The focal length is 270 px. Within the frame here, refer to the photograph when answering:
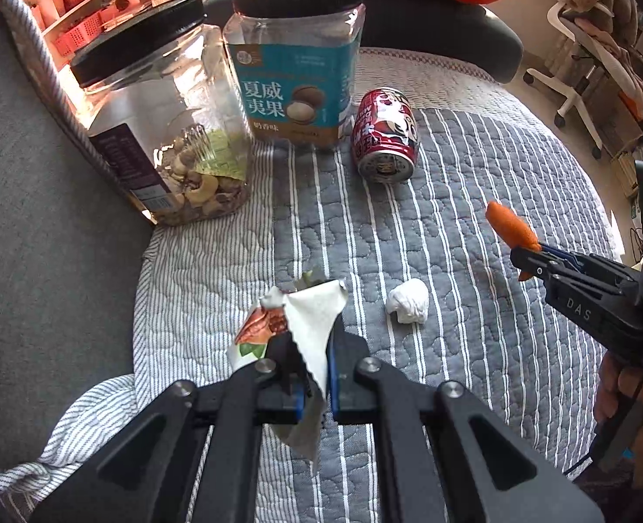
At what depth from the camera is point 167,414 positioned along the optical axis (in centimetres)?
5.6

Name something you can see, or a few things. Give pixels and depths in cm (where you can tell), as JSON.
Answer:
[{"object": "striped quilt", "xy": [438, 216], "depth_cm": 22.5}, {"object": "peel", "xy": [510, 227], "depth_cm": 17.9}, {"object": "torn white snack wrapper", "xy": [311, 317]}, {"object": "teal label", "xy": [293, 58], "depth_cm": 14.0}, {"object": "crumpled white tissue ball", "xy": [409, 306], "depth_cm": 17.9}, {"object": "red drink can", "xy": [385, 135], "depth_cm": 19.4}]

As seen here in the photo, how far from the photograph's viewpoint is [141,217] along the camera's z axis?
18.3 centimetres

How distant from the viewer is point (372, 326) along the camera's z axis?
0.627ft

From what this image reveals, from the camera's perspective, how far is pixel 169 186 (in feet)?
0.54

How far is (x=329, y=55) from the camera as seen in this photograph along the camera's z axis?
13.6 cm

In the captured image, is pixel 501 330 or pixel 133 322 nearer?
pixel 133 322

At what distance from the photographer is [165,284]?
0.614ft

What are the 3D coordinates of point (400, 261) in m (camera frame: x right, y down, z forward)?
(0.063, 0.001, 0.209)

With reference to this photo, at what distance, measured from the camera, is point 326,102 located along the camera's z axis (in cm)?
17.5

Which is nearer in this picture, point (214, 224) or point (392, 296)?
point (392, 296)

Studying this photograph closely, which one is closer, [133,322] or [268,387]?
[268,387]

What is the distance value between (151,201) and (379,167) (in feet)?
0.61

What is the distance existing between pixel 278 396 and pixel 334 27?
7.59 inches

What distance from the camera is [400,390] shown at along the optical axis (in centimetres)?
6.9

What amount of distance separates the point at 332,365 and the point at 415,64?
40.3 cm

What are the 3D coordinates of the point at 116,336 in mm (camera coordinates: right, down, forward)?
(-141, 54, 141)

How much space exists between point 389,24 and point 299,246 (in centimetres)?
35.8
